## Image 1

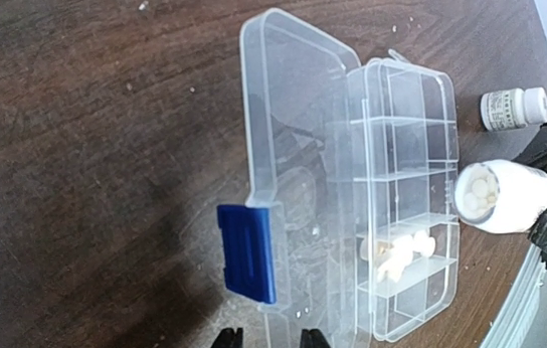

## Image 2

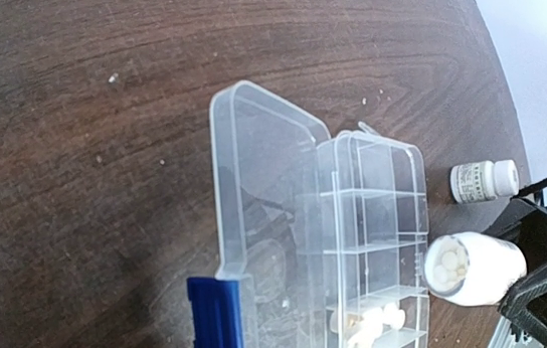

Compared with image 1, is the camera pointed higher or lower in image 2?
Higher
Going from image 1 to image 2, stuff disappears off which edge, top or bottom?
Bottom
